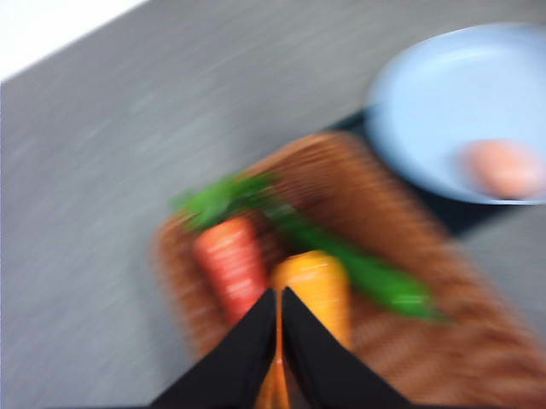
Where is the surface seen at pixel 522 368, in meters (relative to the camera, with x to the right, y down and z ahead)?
(0.152, 0.105, 0.248)

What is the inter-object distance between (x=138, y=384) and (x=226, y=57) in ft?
1.341

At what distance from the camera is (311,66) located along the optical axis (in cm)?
48.9

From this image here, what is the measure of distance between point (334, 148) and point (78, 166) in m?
0.343

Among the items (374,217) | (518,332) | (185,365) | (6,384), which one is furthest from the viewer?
(6,384)

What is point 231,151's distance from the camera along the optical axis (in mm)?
454

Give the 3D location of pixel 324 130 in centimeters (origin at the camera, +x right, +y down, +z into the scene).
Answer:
(4.6, -8.3, 43.6)

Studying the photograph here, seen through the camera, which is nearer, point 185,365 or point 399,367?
point 399,367

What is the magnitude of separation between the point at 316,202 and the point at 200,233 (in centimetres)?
11.5

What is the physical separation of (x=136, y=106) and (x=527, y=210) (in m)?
0.472

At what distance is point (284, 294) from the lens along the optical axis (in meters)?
0.123

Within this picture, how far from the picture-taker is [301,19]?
0.534 m

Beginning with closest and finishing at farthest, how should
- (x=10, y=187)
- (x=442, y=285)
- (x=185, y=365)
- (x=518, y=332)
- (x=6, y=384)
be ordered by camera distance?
1. (x=518, y=332)
2. (x=442, y=285)
3. (x=185, y=365)
4. (x=6, y=384)
5. (x=10, y=187)

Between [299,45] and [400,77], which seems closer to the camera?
[400,77]

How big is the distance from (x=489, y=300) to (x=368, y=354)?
102mm

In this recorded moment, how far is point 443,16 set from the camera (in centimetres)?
48.0

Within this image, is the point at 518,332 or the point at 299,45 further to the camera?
the point at 299,45

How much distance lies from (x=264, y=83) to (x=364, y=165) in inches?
8.77

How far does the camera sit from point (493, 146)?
0.378 metres

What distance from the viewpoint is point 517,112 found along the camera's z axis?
391 mm

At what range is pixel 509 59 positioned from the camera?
0.424m

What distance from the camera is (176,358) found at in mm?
356

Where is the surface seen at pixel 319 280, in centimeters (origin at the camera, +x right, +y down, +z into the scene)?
(2.7, 5.9, 29.7)
